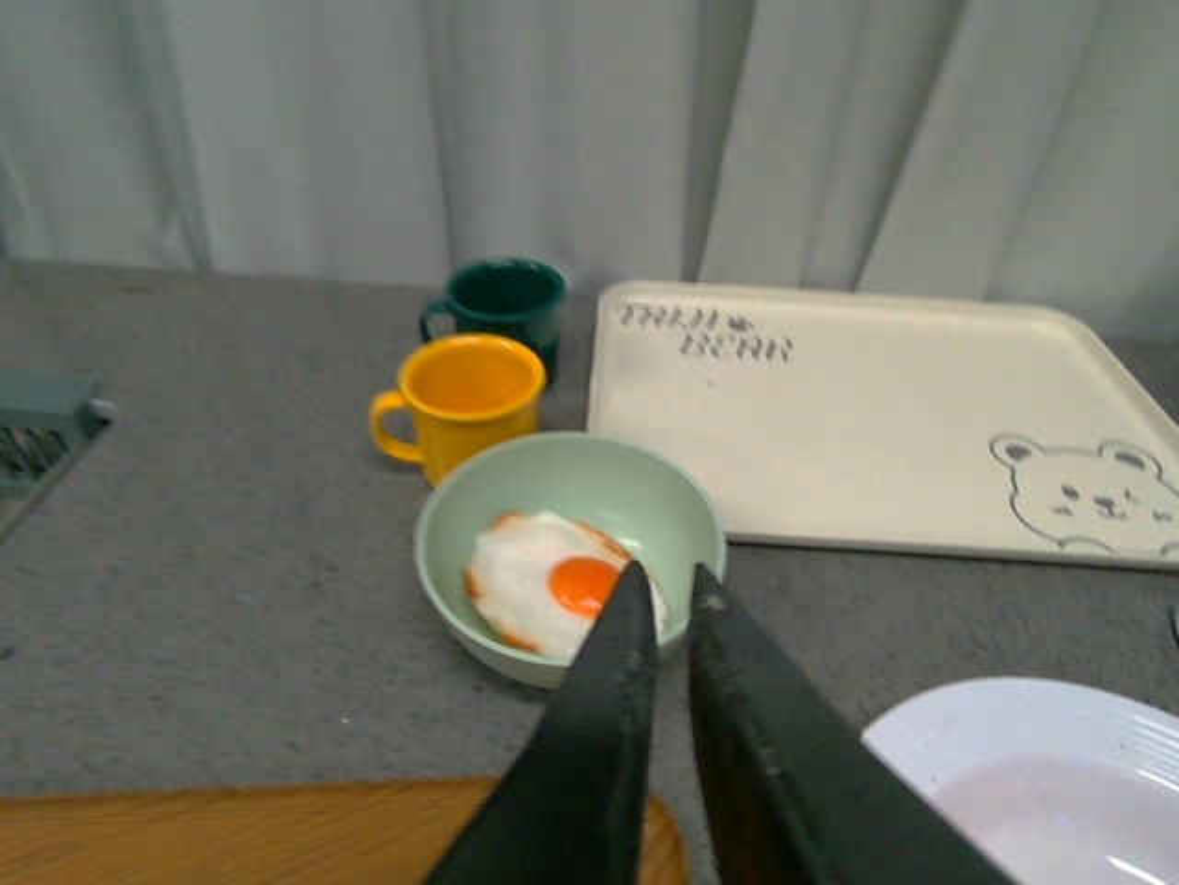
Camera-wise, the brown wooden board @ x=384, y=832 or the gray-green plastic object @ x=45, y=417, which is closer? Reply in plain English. Between the brown wooden board @ x=384, y=832 and the gray-green plastic object @ x=45, y=417, the one more in the foreground is the brown wooden board.
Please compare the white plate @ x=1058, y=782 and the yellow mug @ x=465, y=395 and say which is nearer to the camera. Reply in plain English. Checking the white plate @ x=1058, y=782 against the yellow mug @ x=465, y=395, the one with less depth is the white plate.
